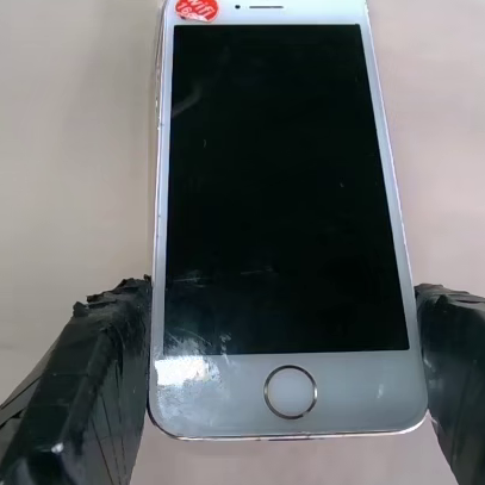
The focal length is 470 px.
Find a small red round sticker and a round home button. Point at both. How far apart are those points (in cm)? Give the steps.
Small red round sticker: pixel (199, 5), depth ≈ 12.5 cm
Round home button: pixel (290, 386), depth ≈ 9.2 cm
Gap in the image plane ≈ 9.5 cm
Depth gap = 12.5 - 9.2 = 3.3 cm
Total distance = √(gap in the image plane² + depth gap²) = √(9.5² + 3.3²) = 10.1 cm
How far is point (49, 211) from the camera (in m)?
0.116
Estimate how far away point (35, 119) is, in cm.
12.3
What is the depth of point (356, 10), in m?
0.126
